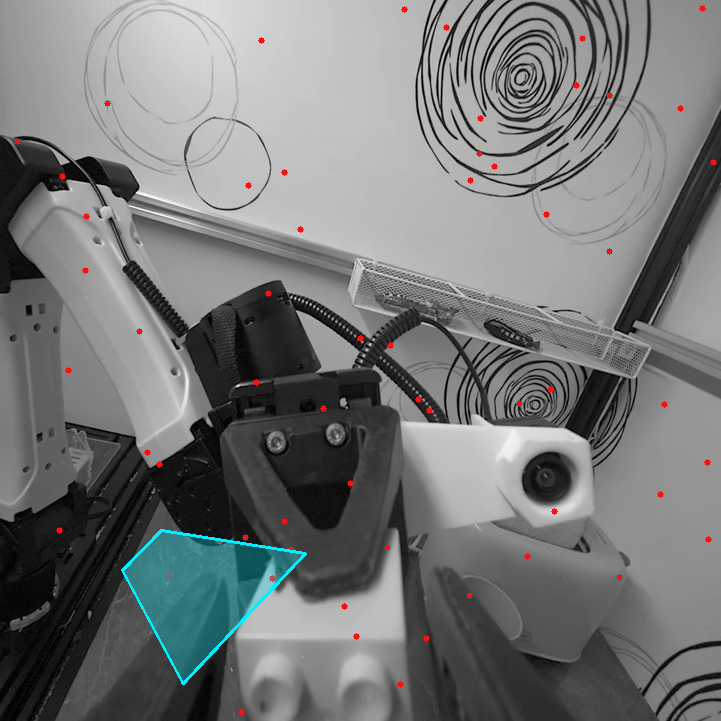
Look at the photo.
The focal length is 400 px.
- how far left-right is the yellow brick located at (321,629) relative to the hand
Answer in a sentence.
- Measured left/right from the fingertips, the yellow brick located at (321,629) sits 0.1 cm to the left.
